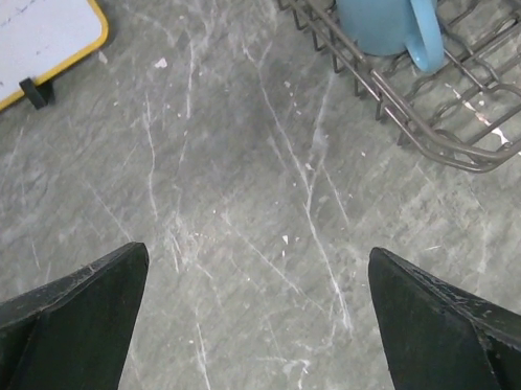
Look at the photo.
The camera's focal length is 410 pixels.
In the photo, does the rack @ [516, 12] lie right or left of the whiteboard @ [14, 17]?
right

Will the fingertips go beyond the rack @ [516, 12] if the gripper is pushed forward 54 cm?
yes

